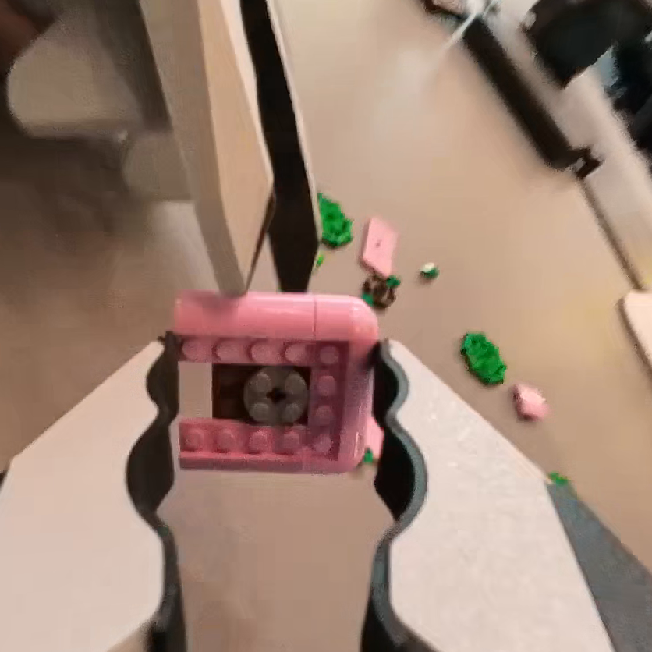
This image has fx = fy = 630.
Comparing how far the surface at (448,134) and the surface at (215,235) are from the camera, the nearer is the surface at (215,235).
Measured from the camera, the small pink frame assembly located at (272,393) is 5.9 inches away.
The surface at (462,324) has a depth from the camera of 12.8 inches.
The surface at (280,341) lies at roughly 5.8 inches from the camera.
The straight-line distance between the small pink frame assembly located at (272,393) and the surface at (462,324) is 7.6 inches.
In camera coordinates, the surface at (117,123) has a depth of 5.7 inches.
In camera coordinates, the surface at (322,345) has a depth of 5.9 inches.
